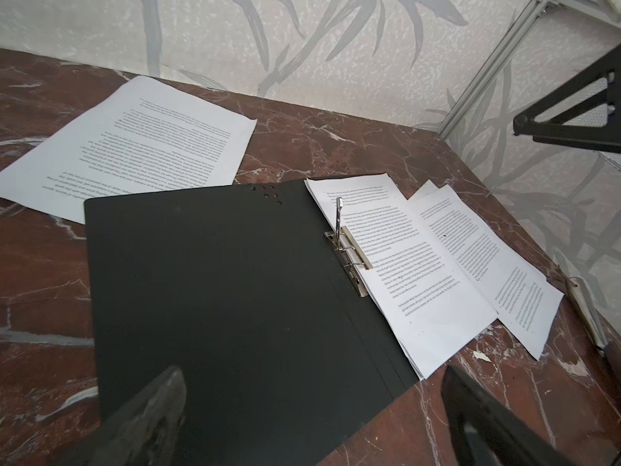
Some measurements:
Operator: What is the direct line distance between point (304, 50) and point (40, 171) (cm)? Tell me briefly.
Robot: In the real scene, point (304, 50) and point (40, 171) are separated by 48.7 cm, point to point.
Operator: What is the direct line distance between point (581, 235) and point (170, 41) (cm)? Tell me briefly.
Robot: In the real scene, point (581, 235) and point (170, 41) are separated by 93.0 cm, point to point.
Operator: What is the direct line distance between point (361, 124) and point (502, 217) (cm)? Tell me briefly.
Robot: In the real scene, point (361, 124) and point (502, 217) are separated by 40.1 cm, point to point.
